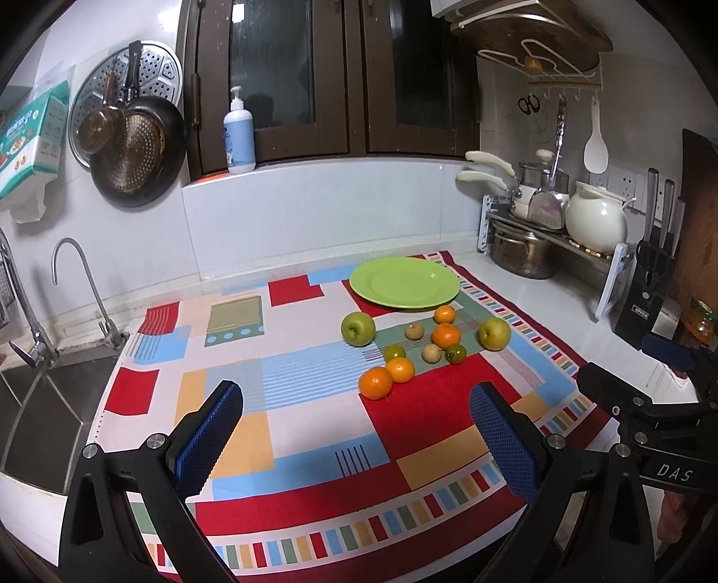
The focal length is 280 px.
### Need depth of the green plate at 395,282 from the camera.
564 millimeters.

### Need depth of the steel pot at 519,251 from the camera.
566 millimeters.

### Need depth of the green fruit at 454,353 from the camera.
348 millimeters.

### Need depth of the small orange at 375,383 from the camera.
298 millimeters.

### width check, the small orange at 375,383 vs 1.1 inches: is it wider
Yes.

